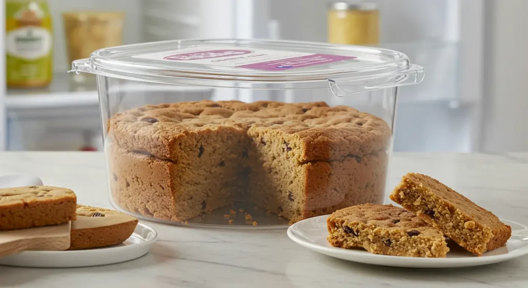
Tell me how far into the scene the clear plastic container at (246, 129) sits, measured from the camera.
817 millimetres.
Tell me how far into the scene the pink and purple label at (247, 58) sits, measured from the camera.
819 millimetres.
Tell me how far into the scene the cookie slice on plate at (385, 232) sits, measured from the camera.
676 millimetres.
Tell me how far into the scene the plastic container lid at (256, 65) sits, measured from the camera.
784 millimetres.
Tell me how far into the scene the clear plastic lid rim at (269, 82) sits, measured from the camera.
757 millimetres.
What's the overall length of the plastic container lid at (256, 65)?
249 millimetres.
